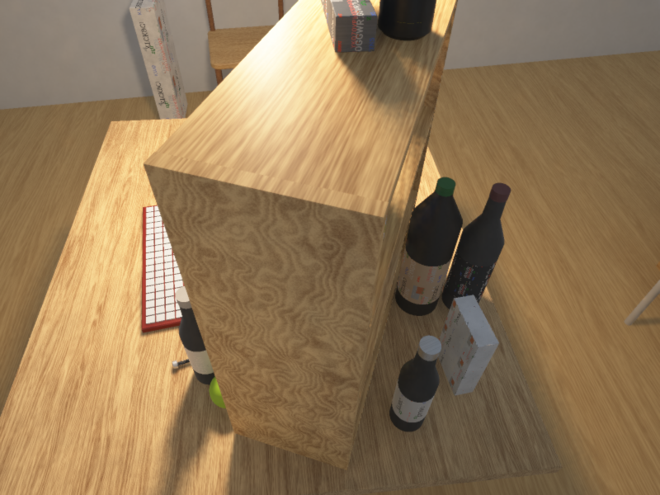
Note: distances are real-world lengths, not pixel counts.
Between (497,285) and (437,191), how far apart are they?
4.472 ft

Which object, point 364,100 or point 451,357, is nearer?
point 364,100

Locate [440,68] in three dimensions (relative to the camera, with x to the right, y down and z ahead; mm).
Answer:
(172, -278, 729)

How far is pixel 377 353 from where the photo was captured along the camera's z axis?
87.1 cm

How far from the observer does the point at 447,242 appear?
792 mm

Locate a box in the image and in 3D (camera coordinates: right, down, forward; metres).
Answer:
[465,345], at (0.219, 0.158, 0.755)

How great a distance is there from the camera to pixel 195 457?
756 millimetres

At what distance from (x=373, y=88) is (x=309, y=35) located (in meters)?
0.134

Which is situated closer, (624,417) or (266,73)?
(266,73)

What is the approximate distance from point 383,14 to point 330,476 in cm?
66.2

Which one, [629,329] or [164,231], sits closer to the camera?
[164,231]

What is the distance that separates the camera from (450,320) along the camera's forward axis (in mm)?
800

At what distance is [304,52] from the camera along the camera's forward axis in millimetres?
510

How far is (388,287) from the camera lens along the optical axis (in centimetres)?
74.9

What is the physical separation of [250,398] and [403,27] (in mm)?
511

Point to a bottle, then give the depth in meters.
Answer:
(429, 250), 0.807 meters

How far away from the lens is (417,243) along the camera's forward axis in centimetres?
81.4

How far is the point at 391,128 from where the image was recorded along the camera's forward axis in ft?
1.358

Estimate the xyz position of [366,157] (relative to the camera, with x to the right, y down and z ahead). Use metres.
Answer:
(0.030, -0.074, 0.385)
